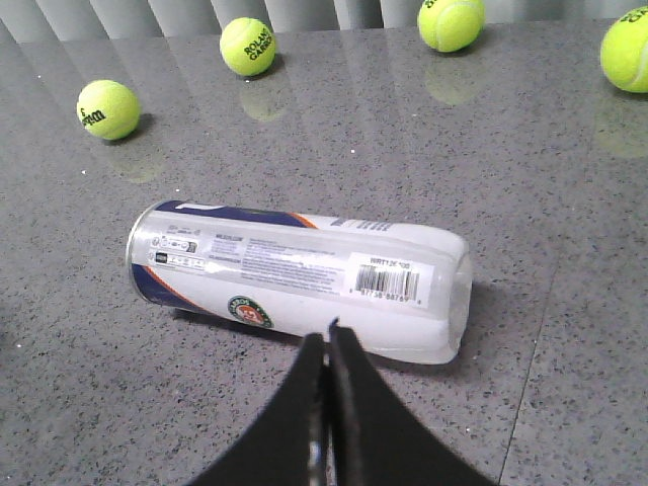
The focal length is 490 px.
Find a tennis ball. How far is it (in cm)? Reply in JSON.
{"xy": [451, 24], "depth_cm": 48.9}
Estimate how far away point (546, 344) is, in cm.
25.9
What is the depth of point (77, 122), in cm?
66.9
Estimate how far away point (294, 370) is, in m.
0.09
